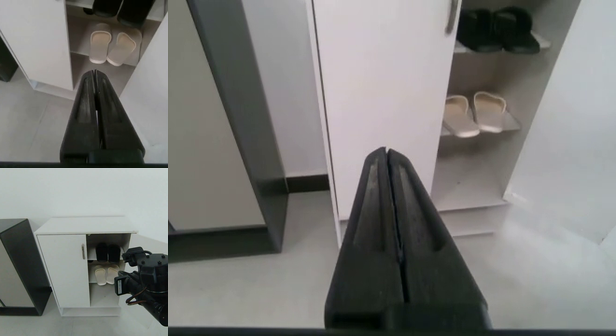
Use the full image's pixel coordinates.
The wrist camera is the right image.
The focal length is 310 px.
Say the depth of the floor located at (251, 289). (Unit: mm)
Depth: 910 mm.
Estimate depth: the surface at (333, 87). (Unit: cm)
It's 64.7 cm away.
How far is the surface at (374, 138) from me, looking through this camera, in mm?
751 mm, roughly.
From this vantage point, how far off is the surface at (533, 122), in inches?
That's 32.7 in.
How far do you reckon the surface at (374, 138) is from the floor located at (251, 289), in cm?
Close to 61.4 cm.
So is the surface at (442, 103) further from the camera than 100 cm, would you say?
No
